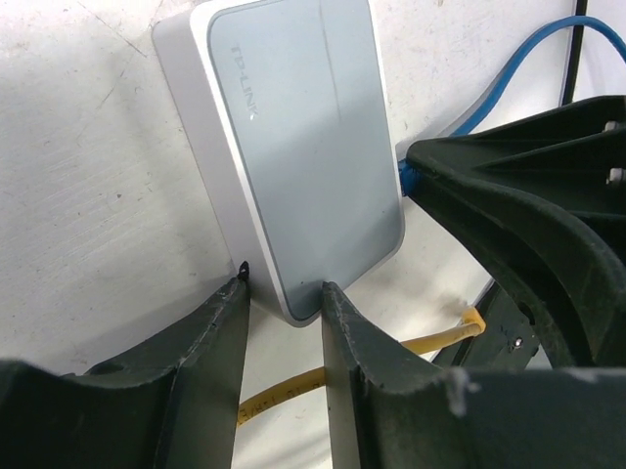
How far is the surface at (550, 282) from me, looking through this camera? 13.9 centimetres
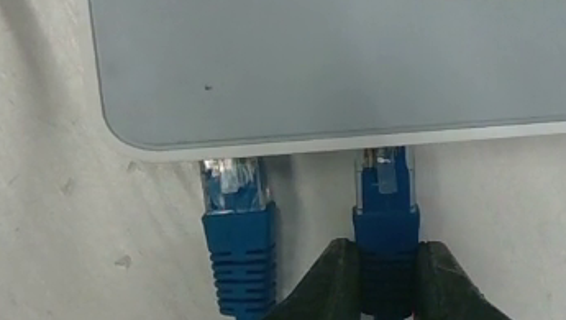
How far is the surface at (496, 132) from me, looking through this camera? 12.7 centimetres
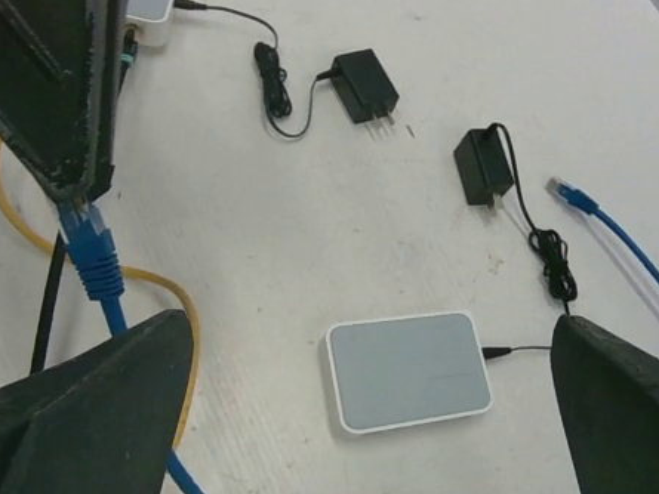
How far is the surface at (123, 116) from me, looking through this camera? 46.0 centimetres
